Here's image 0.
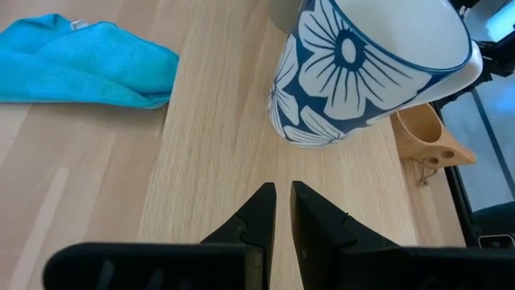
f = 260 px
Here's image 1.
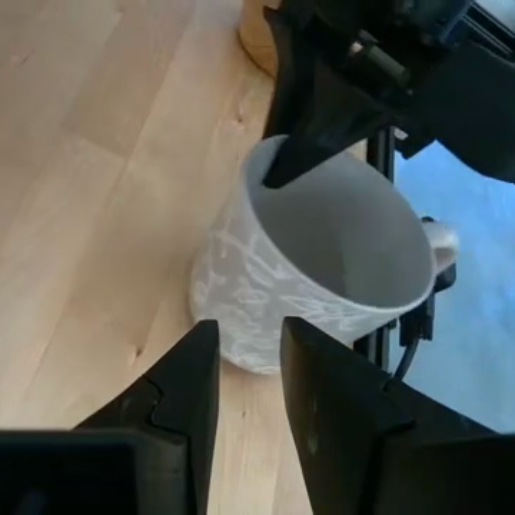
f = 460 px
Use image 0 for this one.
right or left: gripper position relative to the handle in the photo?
Left
